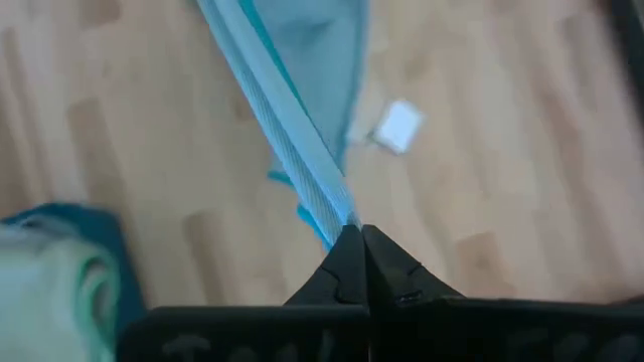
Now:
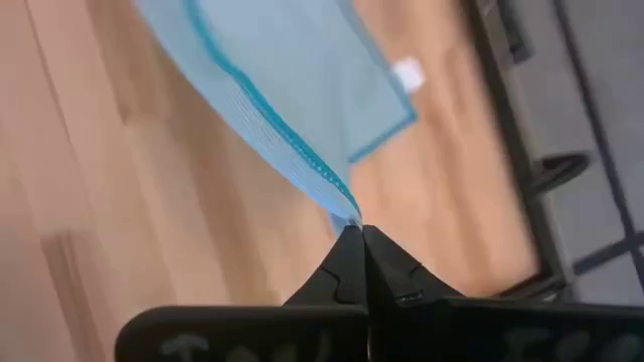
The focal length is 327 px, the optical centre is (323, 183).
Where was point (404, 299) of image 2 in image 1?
on the gripper
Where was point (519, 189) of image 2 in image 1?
out of view
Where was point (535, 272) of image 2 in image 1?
out of view
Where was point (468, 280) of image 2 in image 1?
[592, 283]
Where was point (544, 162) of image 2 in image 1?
out of view
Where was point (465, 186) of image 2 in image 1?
[587, 174]
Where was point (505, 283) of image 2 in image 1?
[643, 289]
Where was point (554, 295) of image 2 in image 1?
out of view
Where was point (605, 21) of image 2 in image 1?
out of view
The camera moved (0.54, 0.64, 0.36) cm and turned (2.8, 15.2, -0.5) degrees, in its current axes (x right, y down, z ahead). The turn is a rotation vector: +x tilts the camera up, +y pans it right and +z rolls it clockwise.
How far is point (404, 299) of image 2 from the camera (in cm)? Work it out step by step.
Same point in image 1: it moves with the camera, so can't triangulate
Depth by eye ≈ 6.1 cm
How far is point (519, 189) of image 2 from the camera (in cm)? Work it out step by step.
Same point in image 1: out of view, so can't triangulate
Depth by eye ≈ 40.0 cm
